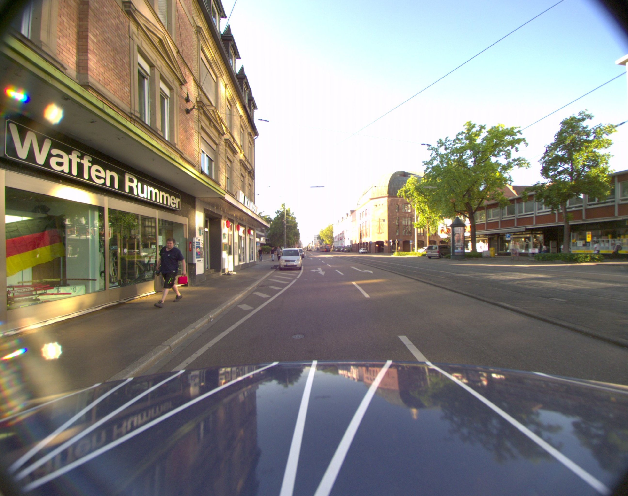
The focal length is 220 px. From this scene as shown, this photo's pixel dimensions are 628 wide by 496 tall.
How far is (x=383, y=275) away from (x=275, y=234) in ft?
171

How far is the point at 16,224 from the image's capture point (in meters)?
4.21

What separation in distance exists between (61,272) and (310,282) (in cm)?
802

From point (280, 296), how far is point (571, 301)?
8380 millimetres

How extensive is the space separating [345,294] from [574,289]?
791 centimetres

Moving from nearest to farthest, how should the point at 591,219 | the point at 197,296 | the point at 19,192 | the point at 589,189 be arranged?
the point at 19,192 → the point at 197,296 → the point at 589,189 → the point at 591,219

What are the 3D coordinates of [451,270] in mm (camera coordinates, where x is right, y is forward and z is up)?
(8709, 14065, -1276)

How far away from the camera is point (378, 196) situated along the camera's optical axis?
63.0 m

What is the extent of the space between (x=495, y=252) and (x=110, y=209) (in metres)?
45.1

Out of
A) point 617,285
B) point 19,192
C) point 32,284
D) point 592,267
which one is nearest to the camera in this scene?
point 19,192

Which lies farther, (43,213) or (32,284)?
(43,213)

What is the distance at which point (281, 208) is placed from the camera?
211 feet

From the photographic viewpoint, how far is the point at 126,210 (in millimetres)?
5730

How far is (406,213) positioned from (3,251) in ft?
221

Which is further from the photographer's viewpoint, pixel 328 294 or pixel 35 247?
pixel 328 294

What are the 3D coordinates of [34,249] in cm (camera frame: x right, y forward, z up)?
(-570, 449, 2)

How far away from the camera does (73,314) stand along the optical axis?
14.3 ft

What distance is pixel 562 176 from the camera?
21.9 metres

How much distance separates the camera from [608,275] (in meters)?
12.4

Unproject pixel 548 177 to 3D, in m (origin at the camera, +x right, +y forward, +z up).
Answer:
(21.11, 19.95, 6.61)

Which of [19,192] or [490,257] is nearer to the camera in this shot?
[19,192]

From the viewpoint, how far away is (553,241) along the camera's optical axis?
1150 inches

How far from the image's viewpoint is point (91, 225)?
5.01 meters
